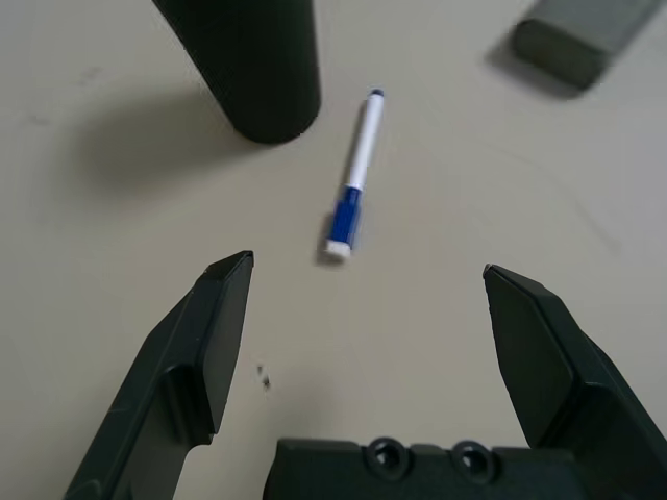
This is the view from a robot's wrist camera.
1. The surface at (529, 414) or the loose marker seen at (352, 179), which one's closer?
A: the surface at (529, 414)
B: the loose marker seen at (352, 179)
A
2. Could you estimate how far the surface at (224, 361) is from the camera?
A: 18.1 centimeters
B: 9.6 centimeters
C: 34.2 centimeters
B
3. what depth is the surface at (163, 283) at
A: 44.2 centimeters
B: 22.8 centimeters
B
